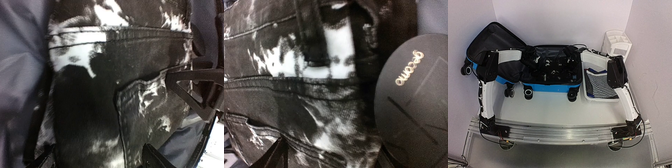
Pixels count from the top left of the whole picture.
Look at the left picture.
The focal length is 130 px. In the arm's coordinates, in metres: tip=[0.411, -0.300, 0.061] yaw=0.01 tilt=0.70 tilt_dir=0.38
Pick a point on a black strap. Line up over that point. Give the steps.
Black strap: at (41, 115)
Spot straight below the gripper: (101, 151)
Error right in the picture ~ -0.038 m
Error up in the picture ~ 0.037 m
Picture right, in the arm's axes = (cos(yaw), sin(yaw)) = (cos(0.01), sin(0.01)) = (1.000, 0.010)
Picture up, in the arm's axes = (-sin(yaw), cos(yaw)) = (-0.010, 1.000)
Move = error right * picture right + error up * picture up = -0.038 * (1.000, 0.010) + 0.037 * (-0.010, 1.000) = (-0.038, 0.037) m
Goal = tip + move = (0.411, -0.300) + (-0.038, 0.037) = (0.373, -0.263) m
Distance to move = sqrt((-0.038)**2 + 0.037**2) = 0.053 m
Lined up before moving (within 0.02 m)? 0.053 >= 0.02, so no
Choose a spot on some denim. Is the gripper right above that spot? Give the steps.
Denim: at (98, 111)
Spot straight below the gripper: (101, 151)
Error right in the picture ~ -0.007 m
Error up in the picture ~ 0.040 m
Picture right, in the arm's axes = (cos(yaw), sin(yaw)) = (cos(0.01), sin(0.01)) = (1.000, 0.010)
Picture up, in the arm's axes = (-sin(yaw), cos(yaw)) = (-0.010, 1.000)
Move = error right * picture right + error up * picture up = -0.007 * (1.000, 0.010) + 0.040 * (-0.010, 1.000) = (-0.007, 0.040) m
Goal = tip + move = (0.411, -0.300) + (-0.007, 0.040) = (0.404, -0.260) m
Distance to move = sqrt((-0.007)**2 + 0.040**2) = 0.041 m
Lined up (within 0.02 m)? 0.041 >= 0.02, so no
